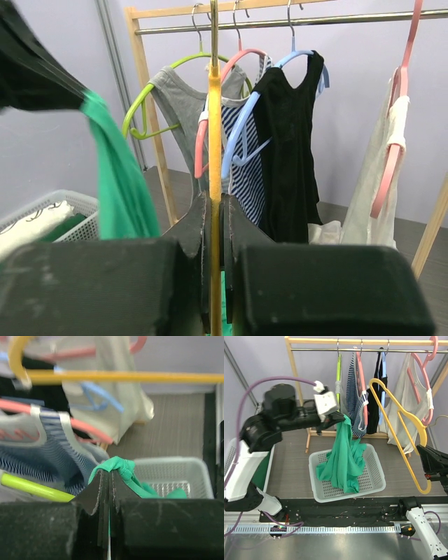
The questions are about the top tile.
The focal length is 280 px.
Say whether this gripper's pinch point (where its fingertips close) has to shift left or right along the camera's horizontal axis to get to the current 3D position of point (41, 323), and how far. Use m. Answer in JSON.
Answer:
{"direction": "left", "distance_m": 0.016}

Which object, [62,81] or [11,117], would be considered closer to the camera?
[62,81]

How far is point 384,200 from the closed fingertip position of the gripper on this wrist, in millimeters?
180

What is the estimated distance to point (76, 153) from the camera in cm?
97.7

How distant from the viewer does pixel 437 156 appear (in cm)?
69.4

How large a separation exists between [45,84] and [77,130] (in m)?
0.755

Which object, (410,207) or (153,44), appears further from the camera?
(153,44)

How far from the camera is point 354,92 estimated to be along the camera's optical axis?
0.715m

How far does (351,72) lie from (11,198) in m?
1.034

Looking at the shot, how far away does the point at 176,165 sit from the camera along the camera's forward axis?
3.890 feet

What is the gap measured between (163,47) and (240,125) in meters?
0.741

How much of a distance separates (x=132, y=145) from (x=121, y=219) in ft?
3.006

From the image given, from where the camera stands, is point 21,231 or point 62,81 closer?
point 62,81

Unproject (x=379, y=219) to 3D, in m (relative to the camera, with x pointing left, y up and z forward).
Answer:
(-0.163, -0.055, 0.288)

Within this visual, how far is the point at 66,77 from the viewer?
296mm

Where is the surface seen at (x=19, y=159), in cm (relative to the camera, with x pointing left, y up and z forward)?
(62.1, 2.4, 81.8)

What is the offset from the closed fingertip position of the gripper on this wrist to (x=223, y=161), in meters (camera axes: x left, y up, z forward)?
(-0.001, 0.026, 0.179)

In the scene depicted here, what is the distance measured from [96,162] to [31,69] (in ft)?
2.775

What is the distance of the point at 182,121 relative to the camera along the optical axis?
47.0 cm

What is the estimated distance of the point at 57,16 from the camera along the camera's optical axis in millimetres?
835

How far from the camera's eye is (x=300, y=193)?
0.521 metres

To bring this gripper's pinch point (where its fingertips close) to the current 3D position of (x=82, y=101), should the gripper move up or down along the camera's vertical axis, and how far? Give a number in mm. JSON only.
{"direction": "up", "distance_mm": 92}

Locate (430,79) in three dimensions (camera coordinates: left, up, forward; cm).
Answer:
(-47.4, 20.4, 62.6)

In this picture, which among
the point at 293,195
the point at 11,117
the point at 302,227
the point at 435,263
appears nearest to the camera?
the point at 293,195

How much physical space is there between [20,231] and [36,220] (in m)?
0.046

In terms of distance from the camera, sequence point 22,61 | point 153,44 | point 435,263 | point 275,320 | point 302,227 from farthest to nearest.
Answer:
point 153,44, point 435,263, point 302,227, point 22,61, point 275,320

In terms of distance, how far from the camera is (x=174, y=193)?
1.045m
